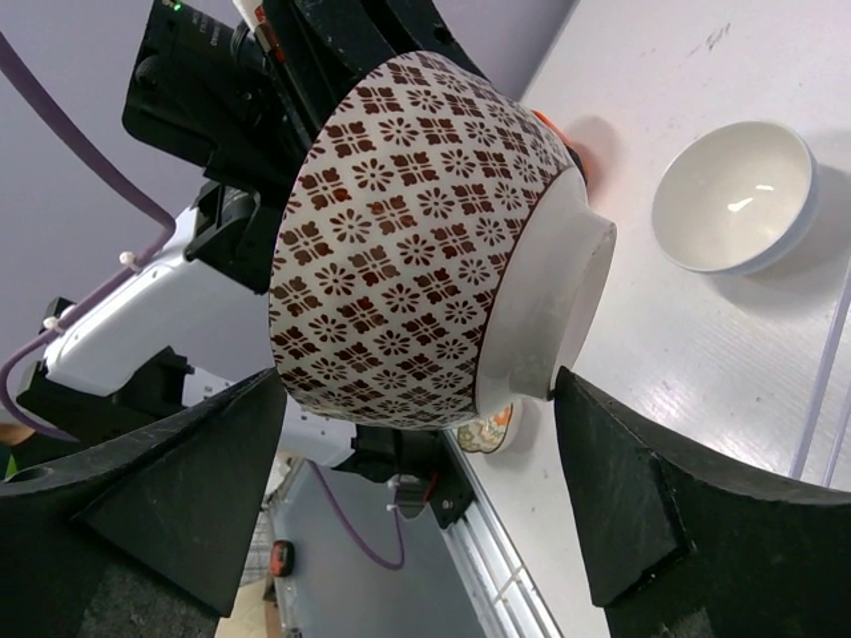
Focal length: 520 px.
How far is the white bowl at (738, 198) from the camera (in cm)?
38.1
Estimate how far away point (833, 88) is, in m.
0.401
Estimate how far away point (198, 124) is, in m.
0.257
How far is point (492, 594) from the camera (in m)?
0.562
